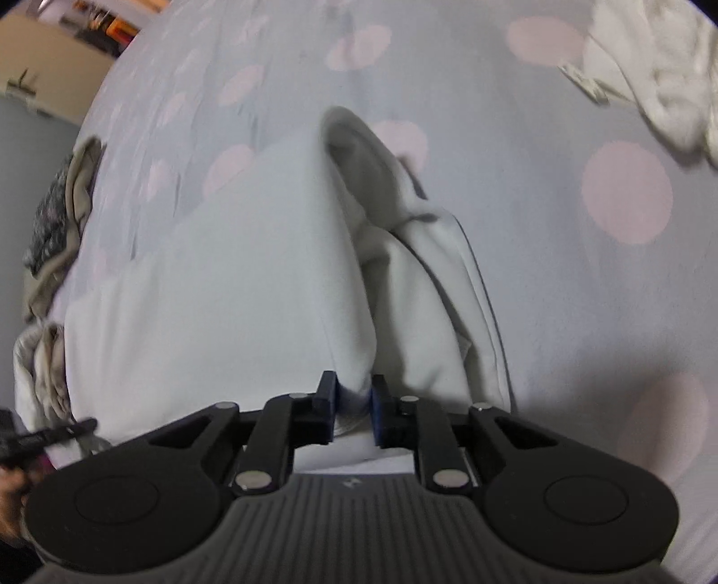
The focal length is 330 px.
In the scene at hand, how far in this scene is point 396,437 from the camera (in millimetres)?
84

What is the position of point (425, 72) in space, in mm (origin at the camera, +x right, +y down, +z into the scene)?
(53, -164, 199)

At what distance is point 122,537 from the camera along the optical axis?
0.034m

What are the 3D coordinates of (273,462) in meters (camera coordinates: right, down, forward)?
(-0.017, 0.034, 0.063)

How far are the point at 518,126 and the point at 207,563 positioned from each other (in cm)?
22.7

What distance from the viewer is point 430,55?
0.200 metres

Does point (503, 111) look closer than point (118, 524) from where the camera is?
No

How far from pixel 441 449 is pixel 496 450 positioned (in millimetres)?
13

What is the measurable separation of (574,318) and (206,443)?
159mm

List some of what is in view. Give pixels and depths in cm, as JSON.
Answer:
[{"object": "bedsheet", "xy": [583, 292], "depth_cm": 13.5}]

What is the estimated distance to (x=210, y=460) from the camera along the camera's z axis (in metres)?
0.063

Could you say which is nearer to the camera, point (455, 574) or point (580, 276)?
point (455, 574)

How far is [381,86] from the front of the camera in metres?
0.214

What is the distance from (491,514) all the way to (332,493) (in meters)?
0.029

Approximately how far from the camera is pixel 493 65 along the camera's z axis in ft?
0.576

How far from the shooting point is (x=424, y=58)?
0.201 m

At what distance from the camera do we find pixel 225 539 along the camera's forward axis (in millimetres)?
40

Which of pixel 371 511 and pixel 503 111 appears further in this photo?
pixel 503 111
